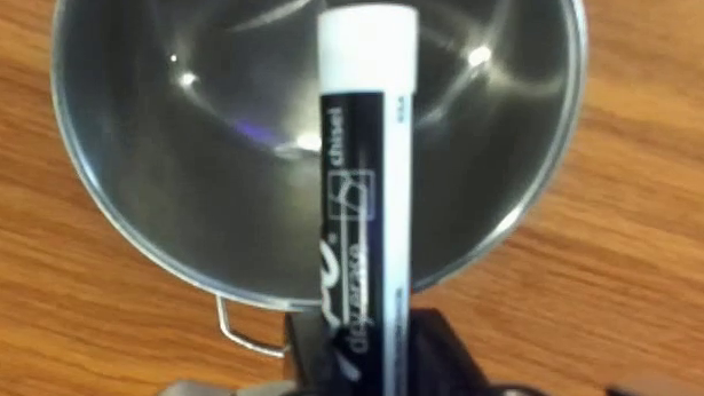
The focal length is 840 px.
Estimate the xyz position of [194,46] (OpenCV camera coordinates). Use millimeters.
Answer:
(-42, -40, 223)

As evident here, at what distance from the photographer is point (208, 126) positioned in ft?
0.747

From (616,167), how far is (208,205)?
113 millimetres

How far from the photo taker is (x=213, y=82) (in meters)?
0.227

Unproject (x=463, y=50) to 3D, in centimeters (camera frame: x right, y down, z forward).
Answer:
(2.6, -3.6, 21.6)

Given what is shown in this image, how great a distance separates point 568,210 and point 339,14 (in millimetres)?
117

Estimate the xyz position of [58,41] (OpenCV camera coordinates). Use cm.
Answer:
(-6.5, -3.5, 18.3)

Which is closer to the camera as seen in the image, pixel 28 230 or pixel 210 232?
pixel 210 232

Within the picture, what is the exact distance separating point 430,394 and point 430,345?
0.011 metres

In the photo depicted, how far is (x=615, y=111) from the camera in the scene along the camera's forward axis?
0.766 ft

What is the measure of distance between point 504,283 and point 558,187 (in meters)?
0.035

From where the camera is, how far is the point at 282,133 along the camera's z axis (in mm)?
232

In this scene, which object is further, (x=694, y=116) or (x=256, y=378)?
(x=256, y=378)

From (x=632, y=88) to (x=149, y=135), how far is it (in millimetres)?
124

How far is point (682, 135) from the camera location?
0.237 metres

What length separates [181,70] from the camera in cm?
22.6

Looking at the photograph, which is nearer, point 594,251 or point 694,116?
point 694,116

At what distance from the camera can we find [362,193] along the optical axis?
157 millimetres

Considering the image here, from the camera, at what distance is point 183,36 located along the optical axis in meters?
0.222

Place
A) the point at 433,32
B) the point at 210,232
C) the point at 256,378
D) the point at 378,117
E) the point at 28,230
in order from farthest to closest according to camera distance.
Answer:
the point at 256,378 → the point at 28,230 → the point at 433,32 → the point at 210,232 → the point at 378,117

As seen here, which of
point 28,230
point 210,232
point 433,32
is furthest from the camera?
point 28,230

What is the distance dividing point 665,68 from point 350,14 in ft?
0.349

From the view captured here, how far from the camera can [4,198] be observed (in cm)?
24.9
